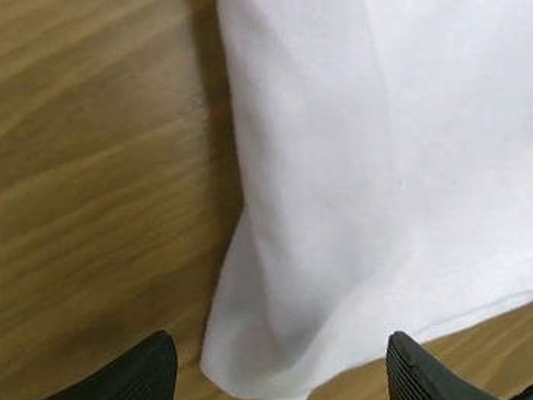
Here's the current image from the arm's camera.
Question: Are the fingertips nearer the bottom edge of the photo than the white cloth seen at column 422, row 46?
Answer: yes

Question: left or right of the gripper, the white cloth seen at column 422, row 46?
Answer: right

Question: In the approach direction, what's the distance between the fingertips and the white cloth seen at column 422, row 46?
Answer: 2.4 inches

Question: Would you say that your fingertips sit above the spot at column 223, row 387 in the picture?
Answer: yes

